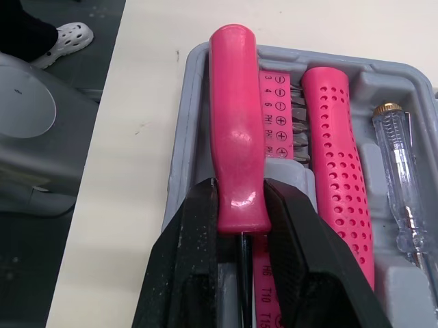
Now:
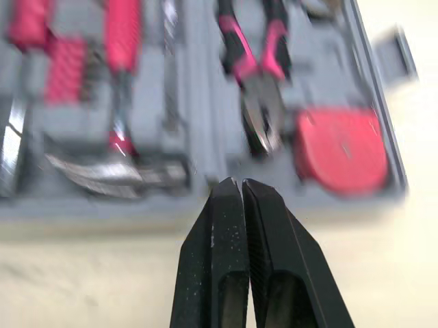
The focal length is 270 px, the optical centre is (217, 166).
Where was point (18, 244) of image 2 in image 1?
out of view
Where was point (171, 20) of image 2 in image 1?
[413, 195]
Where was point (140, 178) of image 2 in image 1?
out of view
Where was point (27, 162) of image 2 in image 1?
out of view
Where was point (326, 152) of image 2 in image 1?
out of view
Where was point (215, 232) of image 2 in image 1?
on the gripper
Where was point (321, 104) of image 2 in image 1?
out of view
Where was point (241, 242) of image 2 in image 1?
on the gripper
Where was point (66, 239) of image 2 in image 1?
out of view
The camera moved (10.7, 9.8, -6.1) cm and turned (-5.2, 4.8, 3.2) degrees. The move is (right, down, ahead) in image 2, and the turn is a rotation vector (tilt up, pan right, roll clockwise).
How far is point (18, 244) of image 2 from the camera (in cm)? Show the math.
In image 1: out of view, so can't triangulate
Depth ~ 14.5 cm
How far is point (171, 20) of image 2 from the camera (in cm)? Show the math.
In image 1: (413, 195)
Lens distortion: too large to triangulate
Depth ~ 18.4 cm
